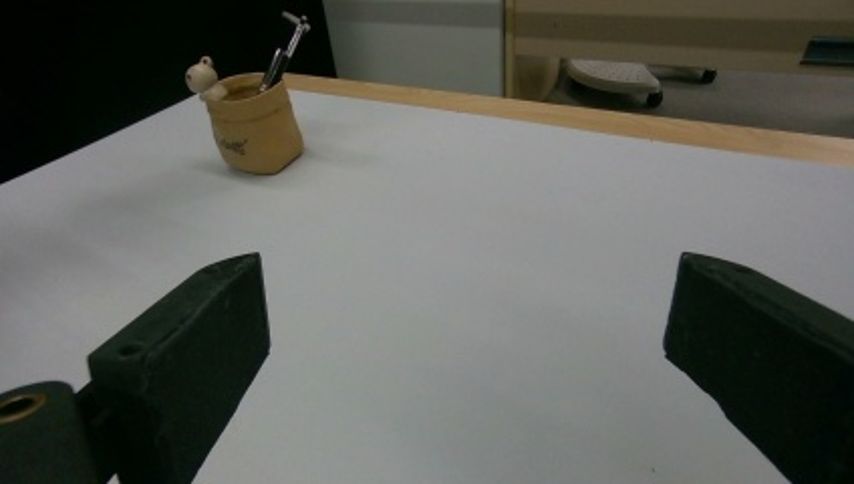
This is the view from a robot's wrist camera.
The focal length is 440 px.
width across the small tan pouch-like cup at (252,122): 7.8 centimeters
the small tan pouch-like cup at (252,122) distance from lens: 39.4 centimeters
